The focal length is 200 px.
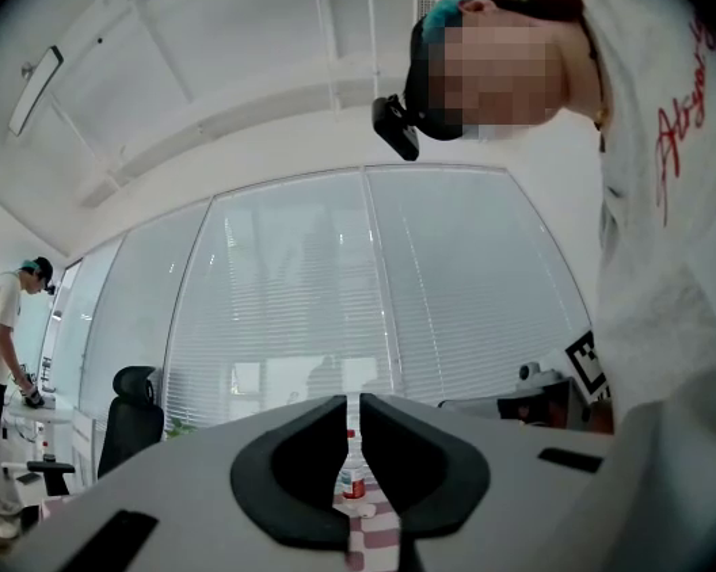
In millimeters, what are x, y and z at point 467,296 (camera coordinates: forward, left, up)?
(852, -487, -41)

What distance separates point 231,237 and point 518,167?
84.77 inches

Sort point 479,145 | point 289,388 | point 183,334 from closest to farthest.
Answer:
point 289,388
point 183,334
point 479,145

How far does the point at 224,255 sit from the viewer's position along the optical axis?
3.393 ft

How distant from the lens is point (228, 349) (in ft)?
2.63

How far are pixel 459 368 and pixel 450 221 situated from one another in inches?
29.83

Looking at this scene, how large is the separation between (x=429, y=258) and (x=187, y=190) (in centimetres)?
198.9

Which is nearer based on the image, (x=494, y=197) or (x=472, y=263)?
(x=472, y=263)

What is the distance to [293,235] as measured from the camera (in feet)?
3.47

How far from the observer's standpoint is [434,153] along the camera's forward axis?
1334 mm

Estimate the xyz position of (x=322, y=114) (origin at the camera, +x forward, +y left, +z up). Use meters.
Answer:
(1.733, 0.352, 1.739)

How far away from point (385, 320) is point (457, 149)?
149.1cm

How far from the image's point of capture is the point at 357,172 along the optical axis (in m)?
1.26

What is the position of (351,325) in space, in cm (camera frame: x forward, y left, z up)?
(82.2, 2.5, -16.3)

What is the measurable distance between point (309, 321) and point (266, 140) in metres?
1.79

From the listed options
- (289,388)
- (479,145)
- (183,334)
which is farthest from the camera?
(479,145)

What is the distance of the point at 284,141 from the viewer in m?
1.53

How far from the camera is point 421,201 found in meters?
1.12

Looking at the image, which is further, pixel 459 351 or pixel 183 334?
pixel 183 334

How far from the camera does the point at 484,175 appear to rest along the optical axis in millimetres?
1245

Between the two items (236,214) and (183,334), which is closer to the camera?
(183,334)

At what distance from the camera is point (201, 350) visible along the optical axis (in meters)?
0.80

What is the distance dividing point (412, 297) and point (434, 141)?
1383 mm
